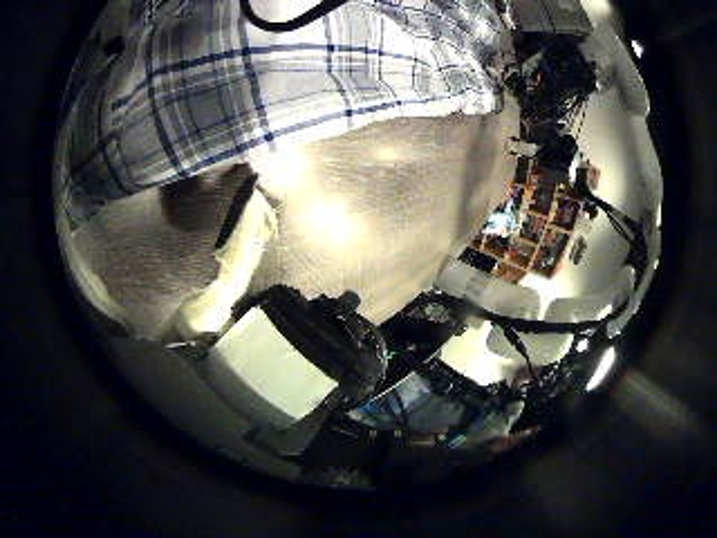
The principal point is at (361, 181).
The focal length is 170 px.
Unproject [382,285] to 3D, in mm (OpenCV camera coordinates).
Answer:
(23, 117, 171)

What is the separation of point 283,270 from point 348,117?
10.6cm

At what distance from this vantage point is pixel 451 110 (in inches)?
5.27

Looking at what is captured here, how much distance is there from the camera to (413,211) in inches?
6.72

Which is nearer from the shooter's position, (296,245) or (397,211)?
(296,245)

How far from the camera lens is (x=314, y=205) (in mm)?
108

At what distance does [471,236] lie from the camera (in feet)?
1.092

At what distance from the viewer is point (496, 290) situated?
0.888 ft

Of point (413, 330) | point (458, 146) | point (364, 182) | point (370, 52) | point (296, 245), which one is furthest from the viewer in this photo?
point (413, 330)

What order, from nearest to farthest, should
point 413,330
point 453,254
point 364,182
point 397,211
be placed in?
point 364,182 → point 397,211 → point 453,254 → point 413,330

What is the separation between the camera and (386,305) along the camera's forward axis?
0.625 ft

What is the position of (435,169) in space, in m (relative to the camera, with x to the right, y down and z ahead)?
(0.083, -0.014, 0.179)

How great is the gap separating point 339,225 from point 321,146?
0.058 metres

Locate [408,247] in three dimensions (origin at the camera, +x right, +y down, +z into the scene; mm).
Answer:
(54, 75, 182)

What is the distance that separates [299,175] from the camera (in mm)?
97

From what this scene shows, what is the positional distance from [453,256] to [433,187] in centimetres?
20.2

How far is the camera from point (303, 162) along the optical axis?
3.81 inches

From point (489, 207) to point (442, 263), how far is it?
24.3cm

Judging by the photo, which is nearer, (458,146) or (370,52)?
(370,52)

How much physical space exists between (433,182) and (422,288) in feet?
0.605

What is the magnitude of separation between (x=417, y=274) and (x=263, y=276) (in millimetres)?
202

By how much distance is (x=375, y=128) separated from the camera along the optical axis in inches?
4.78
